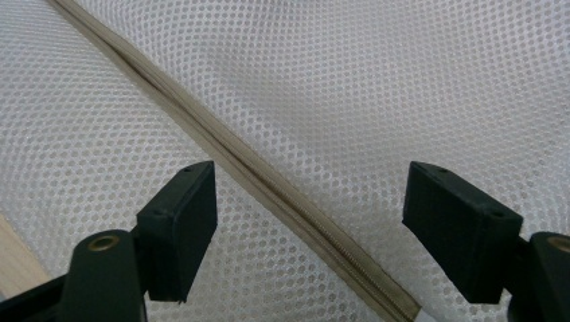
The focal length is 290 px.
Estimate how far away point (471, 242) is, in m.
0.070
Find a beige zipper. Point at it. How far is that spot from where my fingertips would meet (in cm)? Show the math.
Where the fingertips would meet: at (307, 177), depth ≈ 11.2 cm
Beige zipper: at (339, 251), depth ≈ 12.6 cm
Forward = object depth − fingertip depth = 12.6 − 11.2 = 1.4 cm
Right of the fingertips ≈ 1.5 cm
Down from the fingertips ≈ 3.3 cm
Straight-line distance = √(forward² + right² + down²) = √(1.4² + 1.5² + 3.3²) = 3.9 cm
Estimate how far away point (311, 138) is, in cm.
14.5
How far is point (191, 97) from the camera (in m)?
0.150
